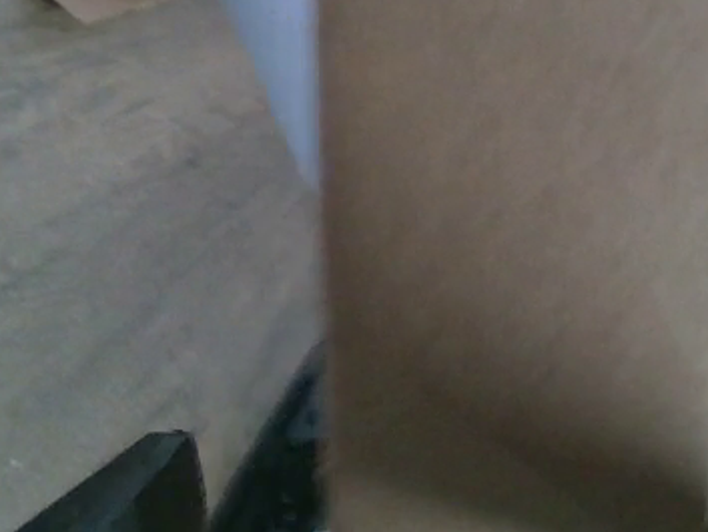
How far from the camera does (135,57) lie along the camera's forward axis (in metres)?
0.584

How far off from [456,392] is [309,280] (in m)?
0.670

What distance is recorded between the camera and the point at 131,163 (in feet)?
1.810

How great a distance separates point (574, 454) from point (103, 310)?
1.505ft

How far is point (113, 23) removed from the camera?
1.877 feet

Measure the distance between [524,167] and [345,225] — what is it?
0.014 metres

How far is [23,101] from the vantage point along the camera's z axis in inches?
18.75

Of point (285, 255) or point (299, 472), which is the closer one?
point (299, 472)

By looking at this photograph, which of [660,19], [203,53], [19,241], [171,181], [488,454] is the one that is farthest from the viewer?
[203,53]

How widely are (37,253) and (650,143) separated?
0.451 metres

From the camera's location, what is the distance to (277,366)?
2.128 ft

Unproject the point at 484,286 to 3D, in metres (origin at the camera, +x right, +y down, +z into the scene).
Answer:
(0.010, 0.002, 0.061)

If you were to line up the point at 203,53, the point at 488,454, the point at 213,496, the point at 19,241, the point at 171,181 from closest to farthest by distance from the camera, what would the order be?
the point at 488,454 < the point at 19,241 < the point at 213,496 < the point at 171,181 < the point at 203,53

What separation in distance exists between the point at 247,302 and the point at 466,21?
594mm

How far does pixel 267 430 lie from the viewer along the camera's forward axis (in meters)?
0.611

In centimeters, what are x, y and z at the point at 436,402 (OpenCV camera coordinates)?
(0.7, 1.1, 6.8)

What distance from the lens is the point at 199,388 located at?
0.557 meters

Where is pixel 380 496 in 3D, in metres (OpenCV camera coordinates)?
(0.003, 0.021, 0.074)

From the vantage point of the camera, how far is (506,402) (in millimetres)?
67

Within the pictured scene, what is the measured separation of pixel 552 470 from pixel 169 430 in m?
0.477

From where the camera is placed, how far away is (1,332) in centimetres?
42.5

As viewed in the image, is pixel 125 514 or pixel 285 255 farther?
pixel 285 255

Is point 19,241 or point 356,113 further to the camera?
point 19,241
